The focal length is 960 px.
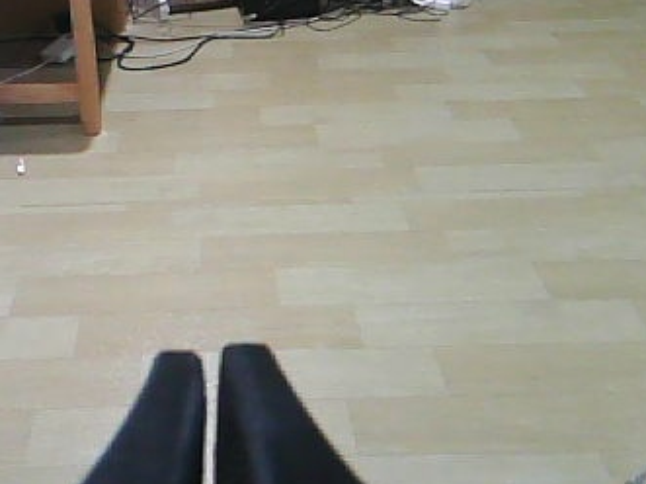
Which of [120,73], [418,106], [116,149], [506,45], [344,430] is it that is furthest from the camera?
[506,45]

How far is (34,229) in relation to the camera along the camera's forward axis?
195.9 centimetres

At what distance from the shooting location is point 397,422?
1.498 m

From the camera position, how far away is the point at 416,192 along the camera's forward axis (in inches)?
83.86

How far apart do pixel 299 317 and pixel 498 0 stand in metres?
1.992

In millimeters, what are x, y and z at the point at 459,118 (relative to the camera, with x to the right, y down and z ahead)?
(345, -315, 2487)

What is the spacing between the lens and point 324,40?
2998 mm

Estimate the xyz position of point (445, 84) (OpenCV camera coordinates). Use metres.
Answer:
(0.336, -0.431, 2.675)

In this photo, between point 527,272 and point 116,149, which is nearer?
point 527,272

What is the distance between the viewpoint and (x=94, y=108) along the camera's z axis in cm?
233.1

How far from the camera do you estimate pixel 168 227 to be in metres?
1.981

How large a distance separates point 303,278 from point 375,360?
270 mm

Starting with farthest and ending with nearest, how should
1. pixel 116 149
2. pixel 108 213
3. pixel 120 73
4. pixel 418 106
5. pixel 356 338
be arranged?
1. pixel 120 73
2. pixel 418 106
3. pixel 116 149
4. pixel 108 213
5. pixel 356 338

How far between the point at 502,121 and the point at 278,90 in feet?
1.979

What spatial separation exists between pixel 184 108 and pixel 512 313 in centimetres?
113.7

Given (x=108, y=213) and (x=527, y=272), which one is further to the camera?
(x=108, y=213)

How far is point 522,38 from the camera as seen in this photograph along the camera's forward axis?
119.01 inches

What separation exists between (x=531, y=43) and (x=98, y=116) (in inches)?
53.81

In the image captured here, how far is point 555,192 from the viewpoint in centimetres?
214.1

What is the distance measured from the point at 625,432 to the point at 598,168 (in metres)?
0.889

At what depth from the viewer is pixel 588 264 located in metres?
1.896

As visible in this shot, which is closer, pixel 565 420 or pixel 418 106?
pixel 565 420

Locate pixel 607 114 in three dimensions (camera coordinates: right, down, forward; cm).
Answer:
(70.9, -32.4, 251.0)
